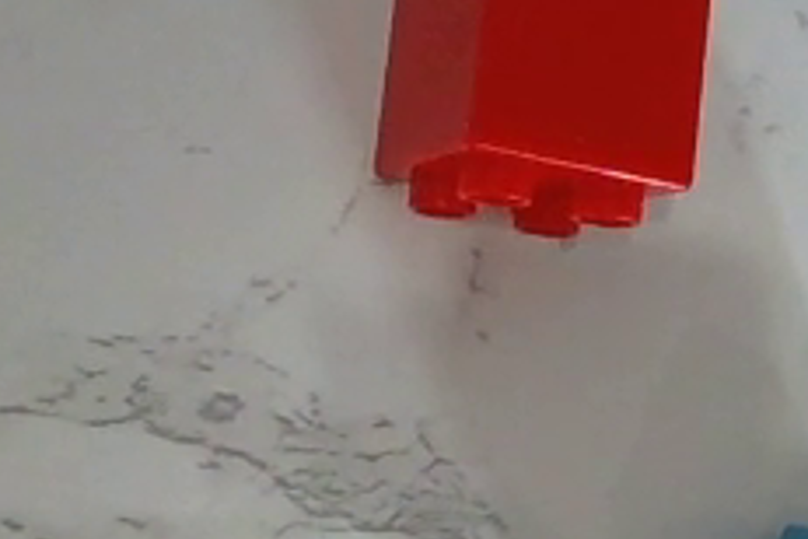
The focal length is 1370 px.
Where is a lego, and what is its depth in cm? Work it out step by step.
Position in the image: (547, 29)
Edge pixels: (389, 21), (709, 59)
Apparent size = √((709 − 389)² + (59 − 21)²) = 322 px
True size ≈ 4.3 cm
Distance from the camera = focal length × true size ÷ apparent size = 1370 × 4.3 ÷ 322 = 18.3 cm
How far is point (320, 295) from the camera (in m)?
0.188
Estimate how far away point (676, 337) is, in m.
0.207
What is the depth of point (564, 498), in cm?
19.9
